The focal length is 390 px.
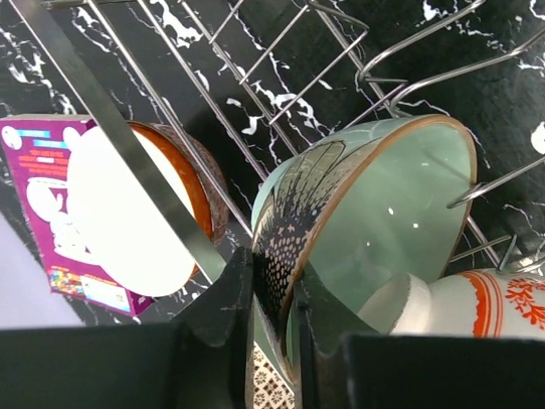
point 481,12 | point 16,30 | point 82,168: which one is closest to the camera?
point 481,12

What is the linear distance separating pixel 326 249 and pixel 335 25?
0.13m

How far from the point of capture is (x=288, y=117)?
25.4 centimetres

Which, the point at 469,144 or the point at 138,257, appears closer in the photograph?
the point at 469,144

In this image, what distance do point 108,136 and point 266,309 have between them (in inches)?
4.22

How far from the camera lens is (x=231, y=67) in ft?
0.85

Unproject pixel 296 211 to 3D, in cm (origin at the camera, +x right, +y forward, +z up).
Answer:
(0.8, 12.5, -0.2)

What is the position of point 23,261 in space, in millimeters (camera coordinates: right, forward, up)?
(-329, 523, -75)

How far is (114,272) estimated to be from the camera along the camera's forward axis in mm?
282

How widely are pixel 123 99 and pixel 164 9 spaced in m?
0.09

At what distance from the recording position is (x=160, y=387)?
4.0 centimetres

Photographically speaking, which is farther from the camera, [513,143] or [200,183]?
[200,183]

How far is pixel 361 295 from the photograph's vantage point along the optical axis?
19.2 centimetres

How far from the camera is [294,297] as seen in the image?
108mm

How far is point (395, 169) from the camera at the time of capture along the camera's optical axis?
17.9 cm

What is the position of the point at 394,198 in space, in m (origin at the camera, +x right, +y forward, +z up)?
(0.059, 0.188, 0.003)

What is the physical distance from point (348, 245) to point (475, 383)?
163 mm

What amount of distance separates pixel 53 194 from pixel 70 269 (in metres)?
0.09

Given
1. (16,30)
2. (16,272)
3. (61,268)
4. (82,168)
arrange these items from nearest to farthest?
(82,168) < (16,30) < (61,268) < (16,272)

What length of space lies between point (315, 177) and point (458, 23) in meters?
0.13

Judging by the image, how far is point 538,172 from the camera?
0.634 feet

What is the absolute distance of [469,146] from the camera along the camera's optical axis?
0.16 metres

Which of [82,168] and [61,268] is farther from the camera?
[61,268]
